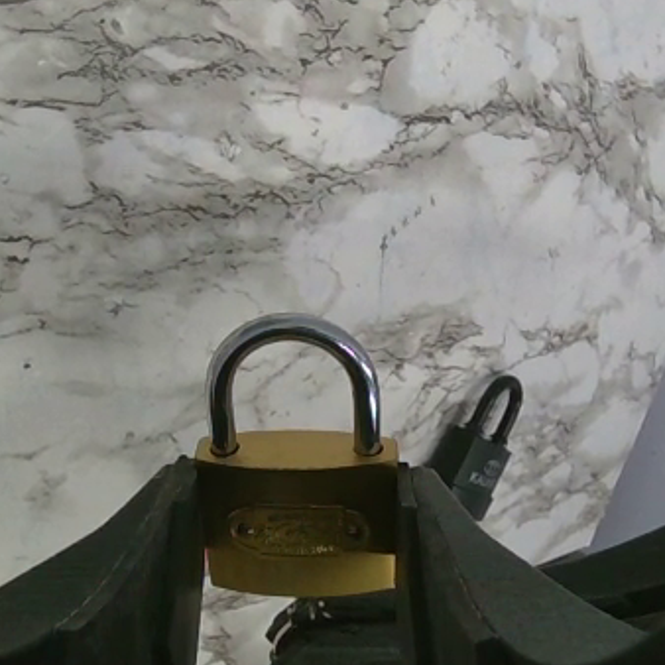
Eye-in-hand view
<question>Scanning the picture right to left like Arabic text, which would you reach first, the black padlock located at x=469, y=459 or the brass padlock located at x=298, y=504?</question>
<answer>the black padlock</answer>
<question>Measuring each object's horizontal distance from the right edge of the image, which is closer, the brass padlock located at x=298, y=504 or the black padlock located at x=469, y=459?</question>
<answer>the black padlock</answer>
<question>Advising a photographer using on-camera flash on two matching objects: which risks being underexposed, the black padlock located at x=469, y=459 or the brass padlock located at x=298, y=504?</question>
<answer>the black padlock</answer>
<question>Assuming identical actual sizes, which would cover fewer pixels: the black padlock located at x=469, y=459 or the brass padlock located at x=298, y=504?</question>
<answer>the black padlock</answer>
